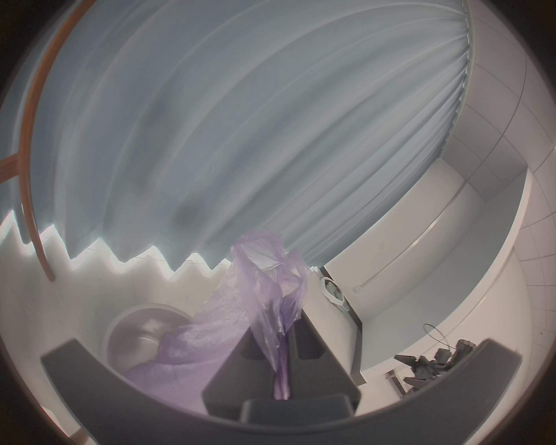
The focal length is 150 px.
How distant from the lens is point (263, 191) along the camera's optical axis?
0.571 metres

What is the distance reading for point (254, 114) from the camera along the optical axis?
34.1 cm

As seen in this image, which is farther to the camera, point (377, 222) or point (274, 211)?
point (377, 222)

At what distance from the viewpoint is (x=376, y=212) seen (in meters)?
1.496

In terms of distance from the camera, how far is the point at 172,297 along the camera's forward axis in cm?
48.3

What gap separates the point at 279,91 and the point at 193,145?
25.8 centimetres

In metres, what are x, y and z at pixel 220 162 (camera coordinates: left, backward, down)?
(0.165, -0.397, -0.175)

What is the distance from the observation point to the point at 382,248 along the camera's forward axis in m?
1.801

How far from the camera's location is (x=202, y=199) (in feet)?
1.425

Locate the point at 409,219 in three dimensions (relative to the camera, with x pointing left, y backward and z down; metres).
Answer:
(-1.815, -1.671, -0.050)

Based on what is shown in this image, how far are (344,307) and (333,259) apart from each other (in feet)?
2.264

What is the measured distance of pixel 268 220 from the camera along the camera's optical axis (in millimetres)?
599

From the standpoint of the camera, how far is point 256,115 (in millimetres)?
344

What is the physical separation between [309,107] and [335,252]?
180.1cm

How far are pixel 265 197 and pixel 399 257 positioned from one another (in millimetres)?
2078

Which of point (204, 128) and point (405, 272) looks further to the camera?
point (405, 272)

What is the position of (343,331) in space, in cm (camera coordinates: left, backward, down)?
(-69.3, -129.8, 114.7)

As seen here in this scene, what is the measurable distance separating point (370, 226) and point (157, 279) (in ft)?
7.458

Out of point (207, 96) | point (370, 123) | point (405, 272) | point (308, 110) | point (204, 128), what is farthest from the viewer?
point (405, 272)

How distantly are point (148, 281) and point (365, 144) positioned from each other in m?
1.075

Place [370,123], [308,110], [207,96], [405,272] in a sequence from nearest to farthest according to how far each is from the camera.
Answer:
[207,96]
[308,110]
[370,123]
[405,272]

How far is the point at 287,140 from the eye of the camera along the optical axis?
0.355m

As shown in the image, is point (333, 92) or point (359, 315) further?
point (359, 315)
